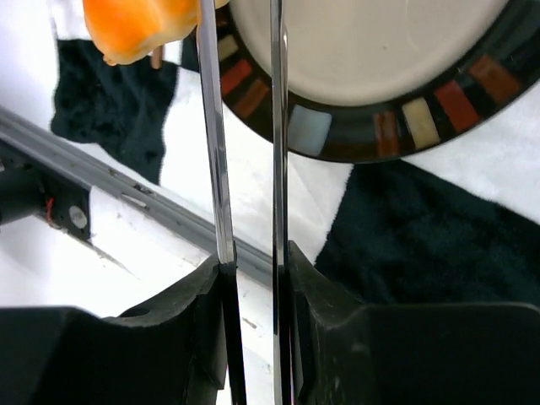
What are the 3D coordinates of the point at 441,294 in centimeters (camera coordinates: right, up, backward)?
(11.1, -5.8, -21.5)

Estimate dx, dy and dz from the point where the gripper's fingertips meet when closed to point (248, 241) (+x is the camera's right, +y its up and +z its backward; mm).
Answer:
(-15, -13, -143)

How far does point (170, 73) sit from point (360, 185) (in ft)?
0.56

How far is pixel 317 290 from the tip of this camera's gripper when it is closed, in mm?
64

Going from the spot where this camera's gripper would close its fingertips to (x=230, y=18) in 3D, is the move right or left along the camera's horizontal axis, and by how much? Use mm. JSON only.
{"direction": "left", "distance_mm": 21}

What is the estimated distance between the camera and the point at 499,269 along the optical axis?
193 mm

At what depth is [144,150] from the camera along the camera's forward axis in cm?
29.9

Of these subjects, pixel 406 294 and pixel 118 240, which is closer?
pixel 406 294

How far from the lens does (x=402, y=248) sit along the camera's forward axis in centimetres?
21.9

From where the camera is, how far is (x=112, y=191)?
1.224 ft

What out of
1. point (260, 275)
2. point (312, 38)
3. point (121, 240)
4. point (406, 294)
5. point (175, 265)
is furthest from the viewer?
point (121, 240)

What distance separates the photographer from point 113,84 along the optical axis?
0.30 metres

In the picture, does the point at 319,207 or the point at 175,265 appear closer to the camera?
the point at 319,207

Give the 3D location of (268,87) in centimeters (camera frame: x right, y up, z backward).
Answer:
(-0.2, 7.7, -21.7)

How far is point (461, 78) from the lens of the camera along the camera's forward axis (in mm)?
163

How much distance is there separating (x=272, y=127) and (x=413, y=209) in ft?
0.34

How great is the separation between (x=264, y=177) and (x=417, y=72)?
0.406ft

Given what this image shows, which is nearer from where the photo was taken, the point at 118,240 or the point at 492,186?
the point at 492,186

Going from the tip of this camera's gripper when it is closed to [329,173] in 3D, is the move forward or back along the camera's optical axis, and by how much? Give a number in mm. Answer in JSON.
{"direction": "forward", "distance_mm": 76}

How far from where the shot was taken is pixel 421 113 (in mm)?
175

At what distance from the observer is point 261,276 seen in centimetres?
30.0

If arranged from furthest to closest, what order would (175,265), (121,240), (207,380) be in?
(121,240) → (175,265) → (207,380)

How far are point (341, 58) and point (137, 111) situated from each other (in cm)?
18.4

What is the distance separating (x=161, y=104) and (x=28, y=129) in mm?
255

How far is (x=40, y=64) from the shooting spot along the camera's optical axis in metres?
0.35

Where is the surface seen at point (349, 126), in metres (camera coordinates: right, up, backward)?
(0.046, 0.047, -0.198)

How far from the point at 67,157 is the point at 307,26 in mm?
334
